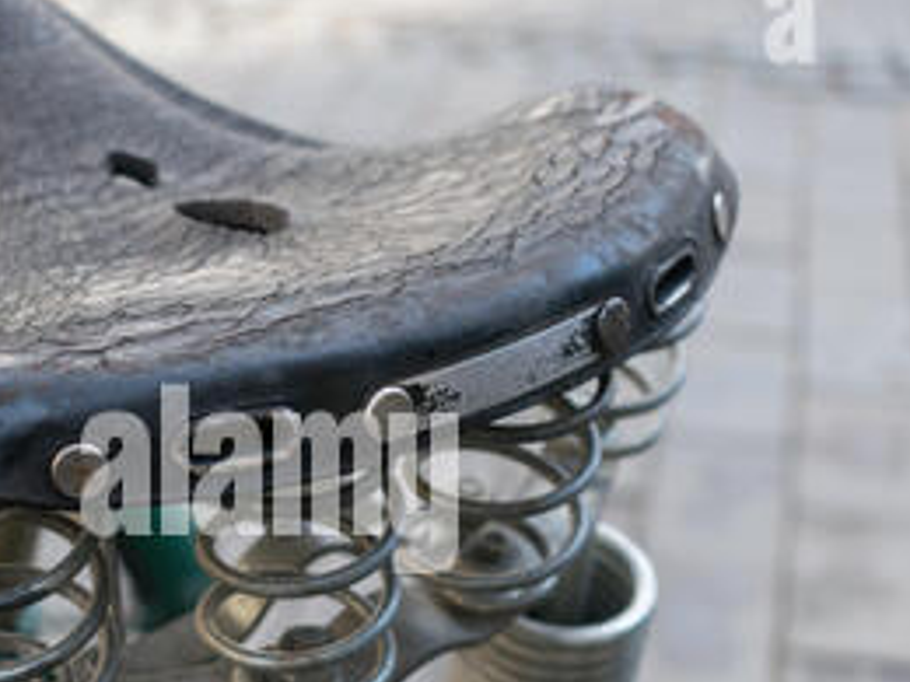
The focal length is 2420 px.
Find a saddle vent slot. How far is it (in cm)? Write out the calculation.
Location: (236, 215)
Edge pixels: (176, 208), (288, 222)
Apparent size = sqrt((288 - 176)^2 + (222 - 208)^2) = 113 px
Real size ≈ 2.5 cm
Depth = focal length * real size / apparent size = 2420 * 2.5 / 113 = 53.5 cm
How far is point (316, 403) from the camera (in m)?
0.451
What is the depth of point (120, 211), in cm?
55.2
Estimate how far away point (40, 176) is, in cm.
56.7
